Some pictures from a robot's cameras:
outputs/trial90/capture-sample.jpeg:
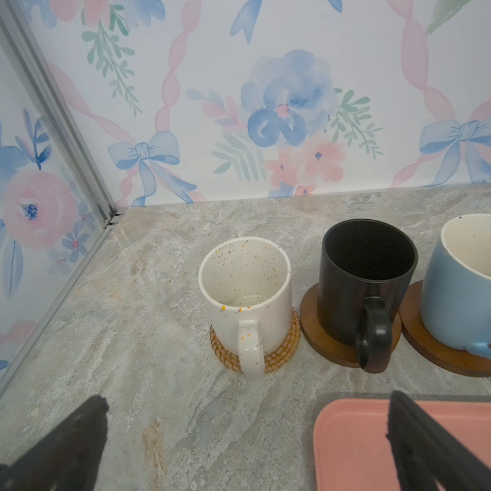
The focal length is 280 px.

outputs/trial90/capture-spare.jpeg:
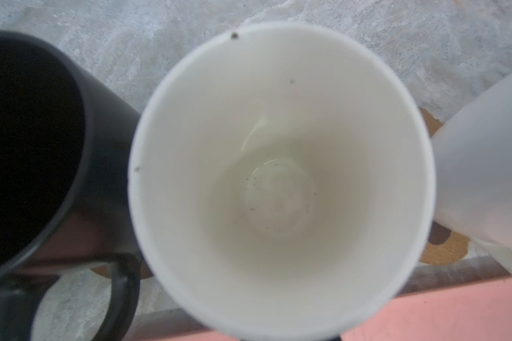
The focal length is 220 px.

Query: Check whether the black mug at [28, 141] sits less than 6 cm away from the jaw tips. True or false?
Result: False.
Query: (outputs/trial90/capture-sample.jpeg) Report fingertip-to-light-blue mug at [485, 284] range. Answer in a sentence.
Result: Measured at the fingertips, my distance to the light-blue mug at [485, 284] is 21.4 cm.
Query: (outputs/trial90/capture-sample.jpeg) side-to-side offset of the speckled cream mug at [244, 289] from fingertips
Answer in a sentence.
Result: To be in line with the speckled cream mug at [244, 289], the fingertips should slide 0.2 cm right.
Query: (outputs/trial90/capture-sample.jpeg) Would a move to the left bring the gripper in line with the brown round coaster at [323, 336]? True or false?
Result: False.
